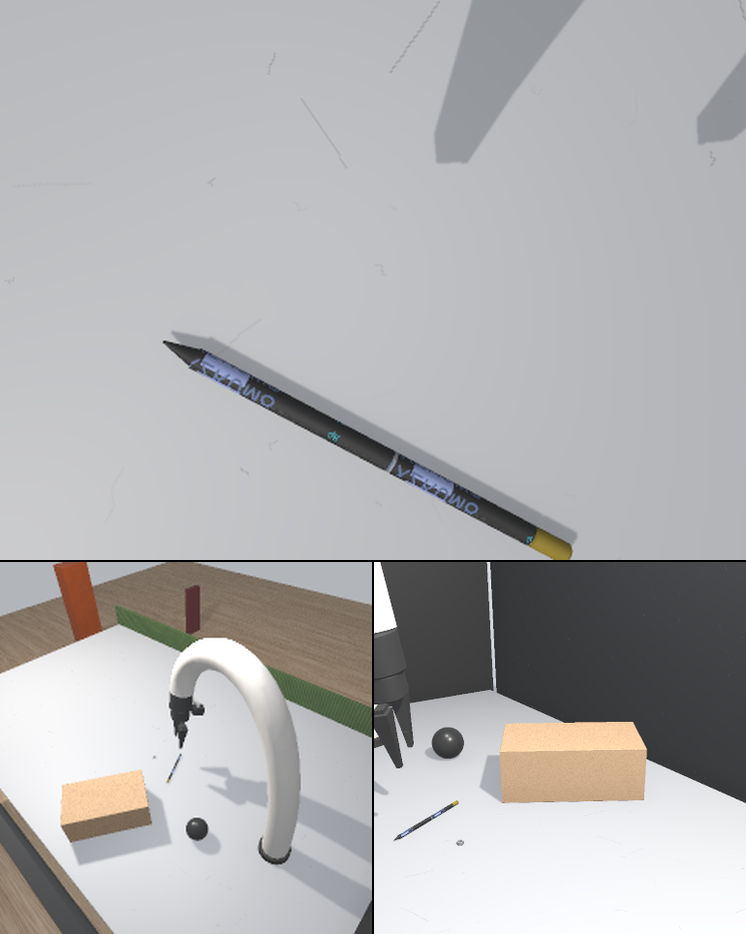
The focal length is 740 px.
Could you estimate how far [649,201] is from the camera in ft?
0.760

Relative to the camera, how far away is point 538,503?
244 millimetres

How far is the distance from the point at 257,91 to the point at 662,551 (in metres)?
0.200

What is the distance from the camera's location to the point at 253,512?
9.44 inches

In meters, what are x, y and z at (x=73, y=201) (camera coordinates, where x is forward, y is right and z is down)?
(0.223, -0.088, -0.023)

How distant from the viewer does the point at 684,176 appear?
9.10 inches

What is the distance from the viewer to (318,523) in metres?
0.241

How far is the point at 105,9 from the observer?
21.6 cm

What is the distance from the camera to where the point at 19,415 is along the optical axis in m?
0.231

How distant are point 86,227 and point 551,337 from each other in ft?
0.481

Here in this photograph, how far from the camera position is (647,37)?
0.224 metres

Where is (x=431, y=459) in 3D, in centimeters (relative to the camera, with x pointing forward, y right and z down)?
(24.0, 1.9, 5.8)

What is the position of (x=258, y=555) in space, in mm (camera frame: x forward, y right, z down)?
(242, -37, 90)

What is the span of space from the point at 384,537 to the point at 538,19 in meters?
0.170

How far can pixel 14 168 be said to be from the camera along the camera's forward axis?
0.725 ft

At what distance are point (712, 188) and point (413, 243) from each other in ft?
0.314
